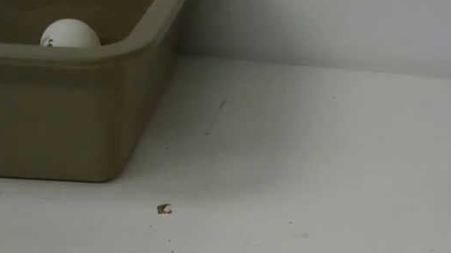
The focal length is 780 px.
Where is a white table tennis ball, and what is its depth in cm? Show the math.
Location: (71, 34)
Edge pixels: (43, 32), (94, 32)
Size in the image = 94 - 43 = 51 px
Actual size: about 3.4 cm
Distance = focal length * actual size / size in the image = 780 * 3.4 / 51 = 52.0 cm
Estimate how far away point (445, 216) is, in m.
0.426
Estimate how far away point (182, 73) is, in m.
0.574
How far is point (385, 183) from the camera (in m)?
0.453
